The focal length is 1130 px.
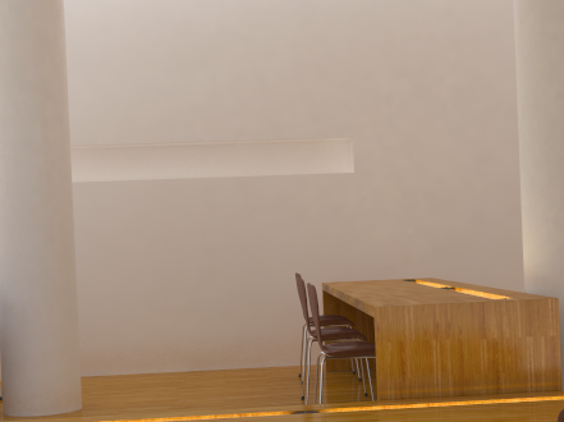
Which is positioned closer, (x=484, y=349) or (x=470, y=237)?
(x=484, y=349)

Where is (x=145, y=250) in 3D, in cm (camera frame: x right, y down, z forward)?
(-97, 28, 817)

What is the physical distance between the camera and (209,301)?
818 cm

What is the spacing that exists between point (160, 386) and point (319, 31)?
9.23 ft

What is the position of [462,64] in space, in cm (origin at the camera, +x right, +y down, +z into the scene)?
(132, -107, 829)

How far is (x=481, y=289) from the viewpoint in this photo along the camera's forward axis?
5644 millimetres

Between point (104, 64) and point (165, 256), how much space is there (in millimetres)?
1428

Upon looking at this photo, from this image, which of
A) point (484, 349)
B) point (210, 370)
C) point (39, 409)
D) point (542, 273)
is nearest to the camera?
point (484, 349)

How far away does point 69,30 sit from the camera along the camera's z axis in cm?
821

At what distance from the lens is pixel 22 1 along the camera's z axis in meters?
6.30

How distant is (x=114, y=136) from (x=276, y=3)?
1505 mm

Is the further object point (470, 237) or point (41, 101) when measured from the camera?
point (470, 237)

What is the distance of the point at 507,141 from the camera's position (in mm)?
8282

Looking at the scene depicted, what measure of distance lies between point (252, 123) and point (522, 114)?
330cm

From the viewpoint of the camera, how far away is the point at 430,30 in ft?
27.2

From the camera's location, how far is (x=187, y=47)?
8.23m

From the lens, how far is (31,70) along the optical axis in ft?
20.7

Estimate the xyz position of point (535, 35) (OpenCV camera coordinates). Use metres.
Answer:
(1.15, -0.80, 5.12)

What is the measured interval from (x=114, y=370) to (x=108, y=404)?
160 centimetres

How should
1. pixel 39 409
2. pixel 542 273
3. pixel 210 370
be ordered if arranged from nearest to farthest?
pixel 542 273
pixel 39 409
pixel 210 370

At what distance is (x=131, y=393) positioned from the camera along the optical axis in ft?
23.1

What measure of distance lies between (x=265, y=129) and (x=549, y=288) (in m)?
3.56

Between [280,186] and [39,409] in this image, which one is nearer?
[39,409]
